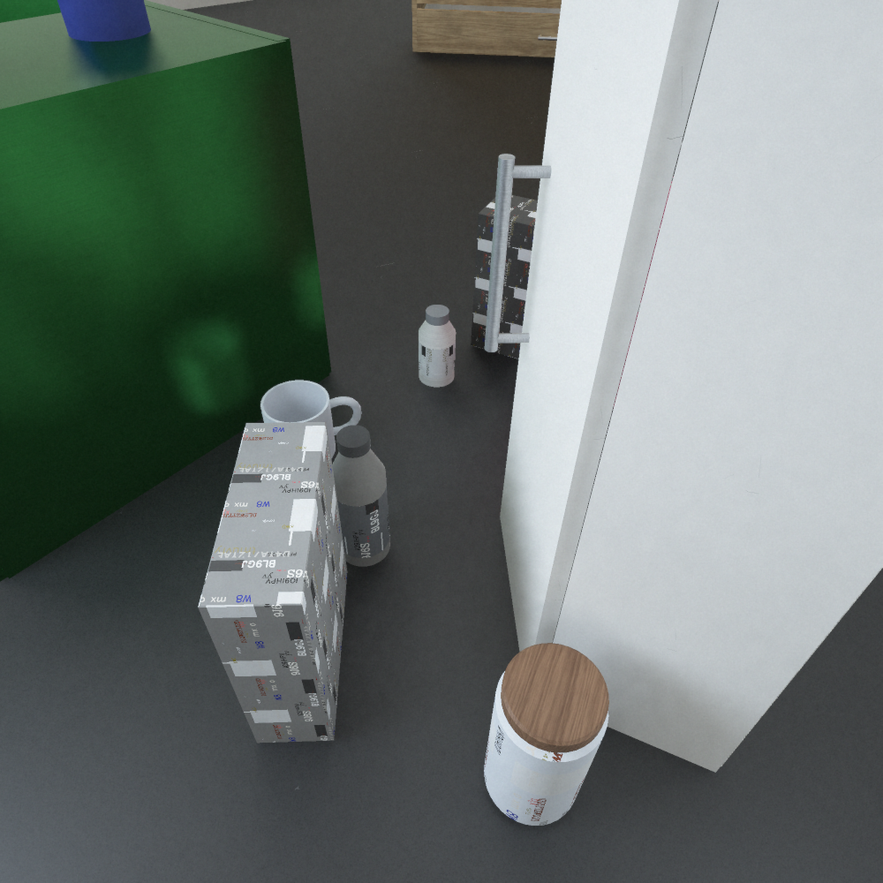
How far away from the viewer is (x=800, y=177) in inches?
9.83

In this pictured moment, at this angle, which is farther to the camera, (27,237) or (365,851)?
(27,237)

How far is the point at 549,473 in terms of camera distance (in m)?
0.466

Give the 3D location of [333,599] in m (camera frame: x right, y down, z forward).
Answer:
(-0.093, 0.136, 0.568)

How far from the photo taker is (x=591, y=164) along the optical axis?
345 mm

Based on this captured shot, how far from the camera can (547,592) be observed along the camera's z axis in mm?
486

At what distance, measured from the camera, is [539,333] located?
49.3cm

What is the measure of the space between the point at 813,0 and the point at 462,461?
61.7cm

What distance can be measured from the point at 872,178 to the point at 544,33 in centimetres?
211.6

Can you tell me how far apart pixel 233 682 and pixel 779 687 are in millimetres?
380

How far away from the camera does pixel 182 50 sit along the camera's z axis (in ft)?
1.987

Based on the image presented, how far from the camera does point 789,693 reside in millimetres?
597

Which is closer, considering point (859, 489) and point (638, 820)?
point (859, 489)

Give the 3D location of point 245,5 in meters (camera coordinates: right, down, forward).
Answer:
(-0.764, -1.702, 2.583)

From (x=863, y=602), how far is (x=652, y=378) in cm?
50.1

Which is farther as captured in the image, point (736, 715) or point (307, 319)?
point (307, 319)

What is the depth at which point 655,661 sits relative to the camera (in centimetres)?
48.4
